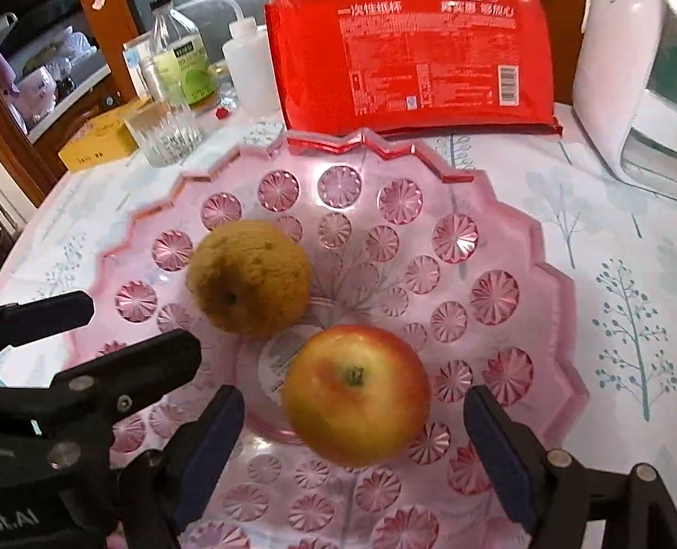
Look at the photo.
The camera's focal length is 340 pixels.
> Is it more than 3 inches from the camera to the apple at (355, 396)? (Y/N)
Y
> Need the camera-distance difference: the pear at (248, 277) minus the plate at (557, 305). (Unit: inches)
about 1.5 inches
> How far off is the surface at (566, 249) from whoever took this picture (inches)?
about 8.6 inches
> What's the distance to the surface at (533, 373) from the camera position (inches)?
about 4.9 inches
> distance camera the surface at (326, 198)
(Unit: inches)
about 8.8 inches
> Which of the surface at (249, 508) or the surface at (449, 230) is the shorter distance from the camera?
the surface at (249, 508)
